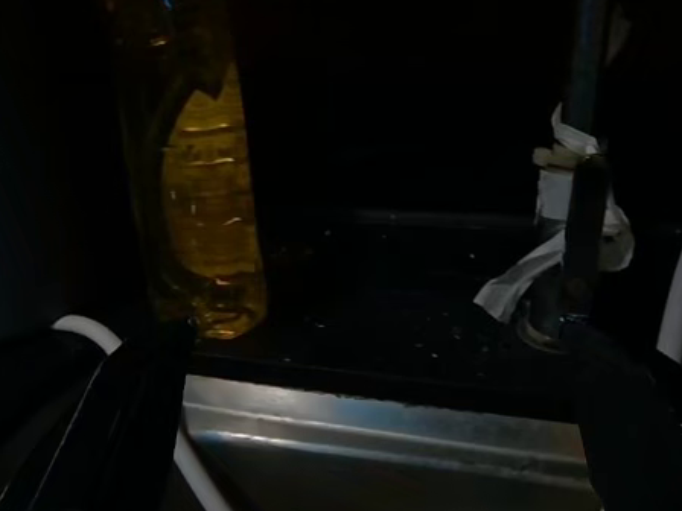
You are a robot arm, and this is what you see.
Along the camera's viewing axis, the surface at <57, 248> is 0.362 m out.
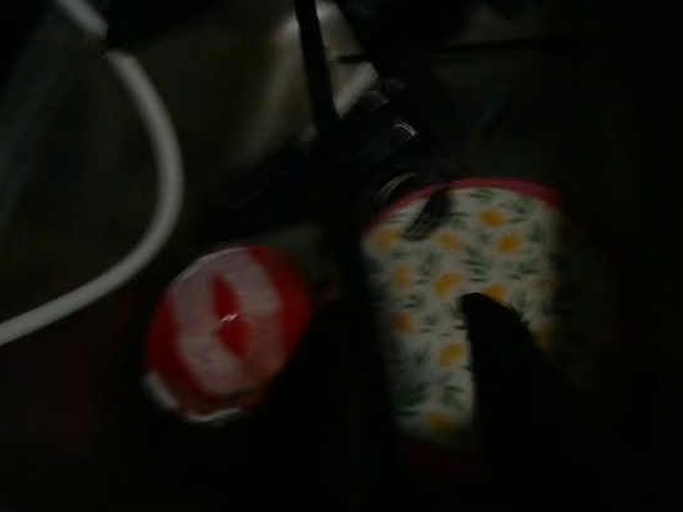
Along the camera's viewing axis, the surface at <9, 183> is 0.287 m out.
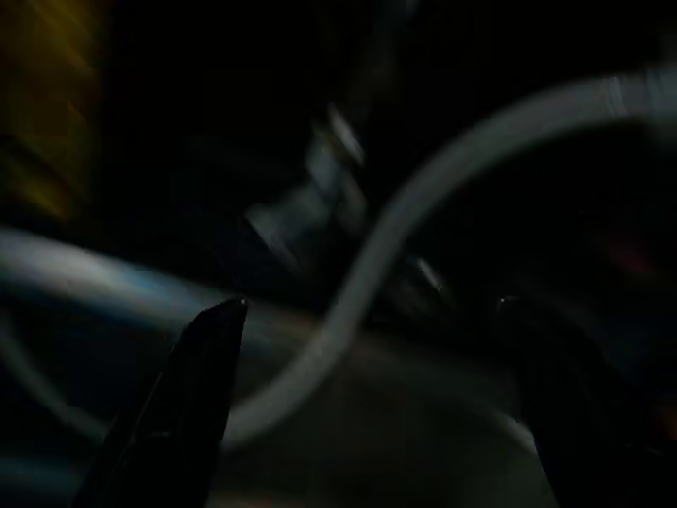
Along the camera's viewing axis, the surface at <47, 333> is 0.286 m out.
